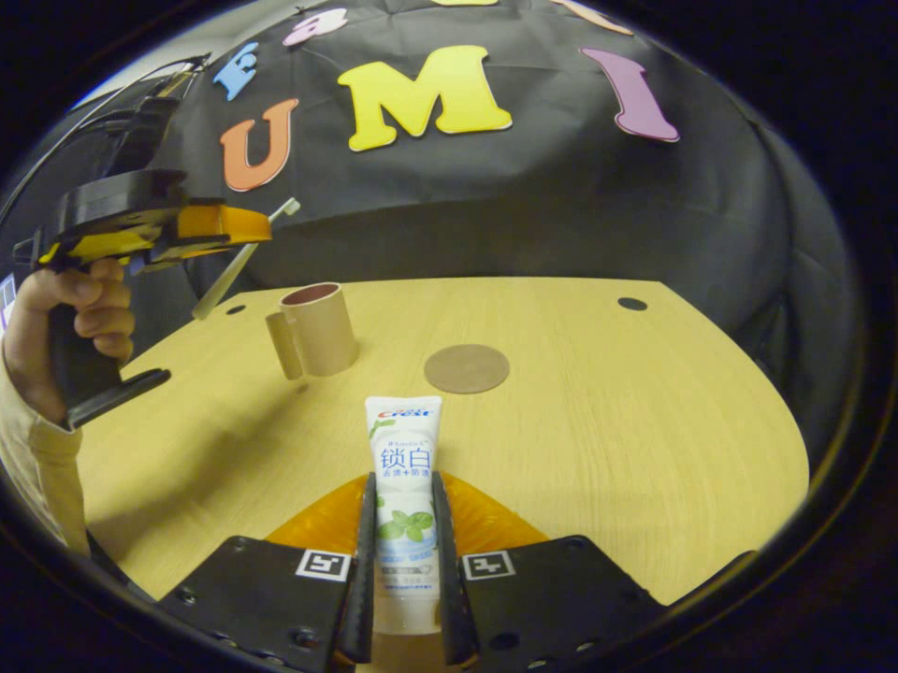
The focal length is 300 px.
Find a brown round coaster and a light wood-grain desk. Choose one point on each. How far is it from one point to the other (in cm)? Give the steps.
Brown round coaster: pixel (467, 369), depth ≈ 32.0 cm
Light wood-grain desk: pixel (603, 440), depth ≈ 19.8 cm
Offset across the image ≈ 11.4 cm
Depth offset = 32.0 − 19.8 = 12.2 cm
Total distance = √(offset across the image² + depth offset²) = √(11.4² + 12.2²) = 16.7 cm
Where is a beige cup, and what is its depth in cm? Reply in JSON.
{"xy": [320, 329], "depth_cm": 31.7}
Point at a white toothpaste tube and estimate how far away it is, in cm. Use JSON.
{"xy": [405, 487], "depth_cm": 12.3}
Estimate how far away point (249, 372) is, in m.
0.377
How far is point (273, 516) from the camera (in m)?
0.178
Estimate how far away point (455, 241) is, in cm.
56.4
